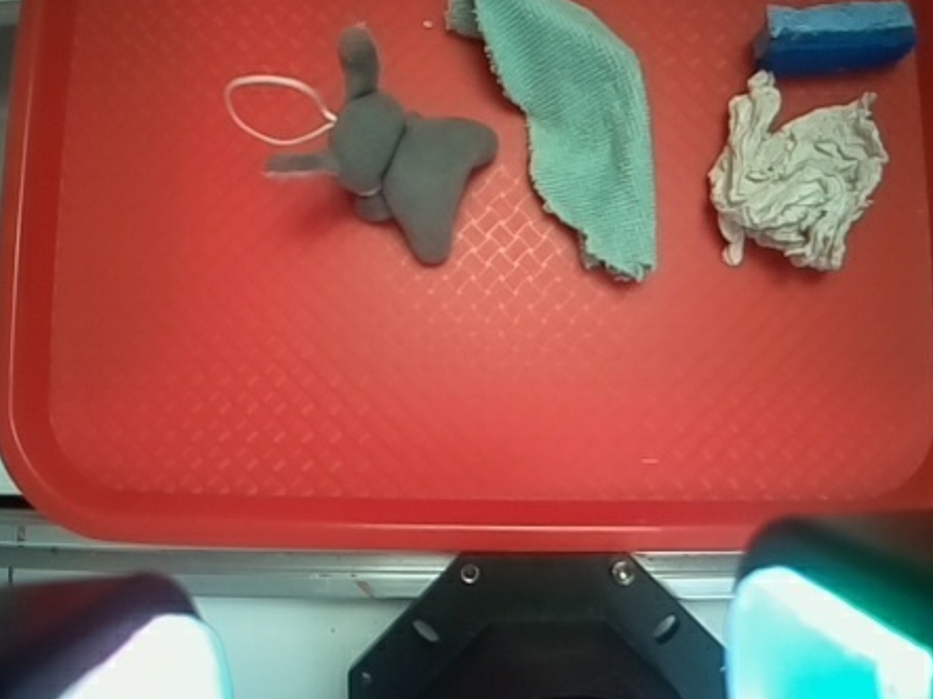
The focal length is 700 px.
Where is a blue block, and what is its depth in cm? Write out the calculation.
Position in the image: (837, 34)
Edges: (833, 5), (838, 70)
Size in the image = sqrt((838 - 833)^2 + (70 - 5)^2) = 65 px
True size: about 2.7 cm
Depth = focal length * true size / size in the image = 700 * 2.7 / 65 = 29.1 cm
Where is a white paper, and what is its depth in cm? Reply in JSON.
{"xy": [801, 173], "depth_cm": 28.4}
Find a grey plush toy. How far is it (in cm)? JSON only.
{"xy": [390, 156], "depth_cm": 26.7}
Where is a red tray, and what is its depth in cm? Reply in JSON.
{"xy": [224, 428], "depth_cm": 29.4}
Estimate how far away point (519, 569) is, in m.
0.273
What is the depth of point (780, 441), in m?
0.295
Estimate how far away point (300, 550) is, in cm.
28.4
